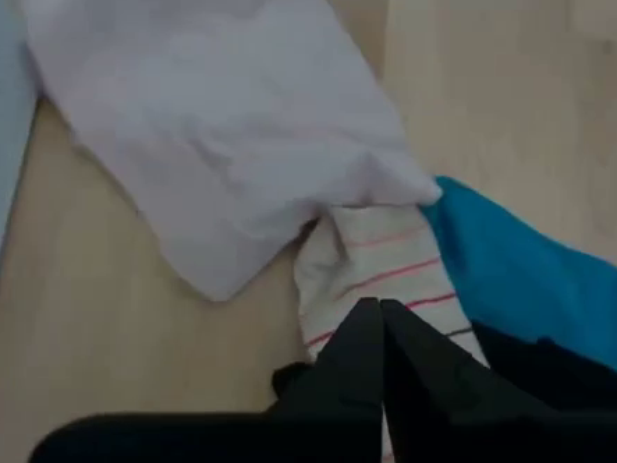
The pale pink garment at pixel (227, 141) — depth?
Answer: around 24.8 centimetres
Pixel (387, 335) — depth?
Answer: around 8.4 centimetres
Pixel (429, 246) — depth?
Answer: around 21.4 centimetres
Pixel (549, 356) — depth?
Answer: around 20.4 centimetres
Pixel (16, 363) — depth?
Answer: around 23.7 centimetres
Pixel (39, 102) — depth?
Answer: around 28.4 centimetres
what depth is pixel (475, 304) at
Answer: around 23.1 centimetres
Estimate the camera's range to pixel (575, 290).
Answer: around 23.3 centimetres
